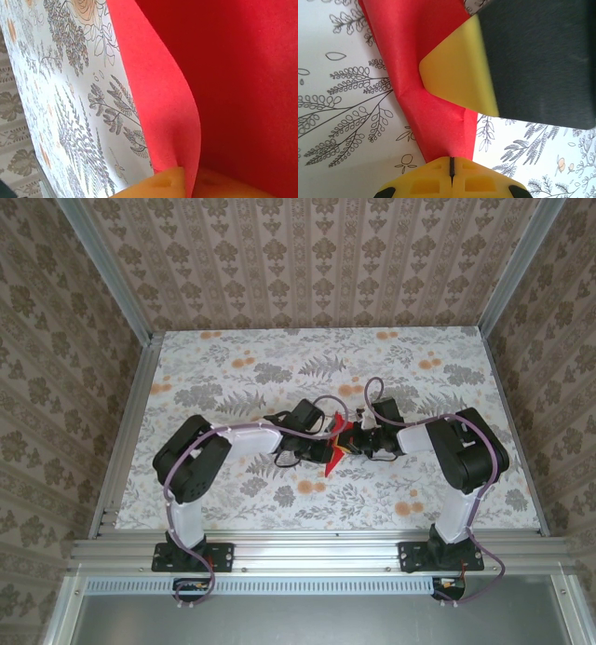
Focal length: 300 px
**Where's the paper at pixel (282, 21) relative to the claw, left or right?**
right

